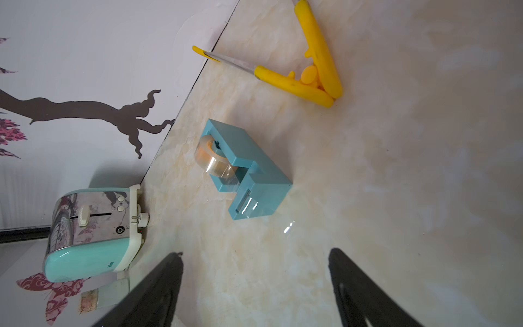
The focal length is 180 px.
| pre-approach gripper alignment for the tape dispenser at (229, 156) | 1.1 inches to the left, then 0.2 inches up. |
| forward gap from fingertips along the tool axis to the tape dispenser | 4.2 inches. |
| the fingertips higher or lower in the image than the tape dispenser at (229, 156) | Lower. |
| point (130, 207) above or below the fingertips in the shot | Above. |
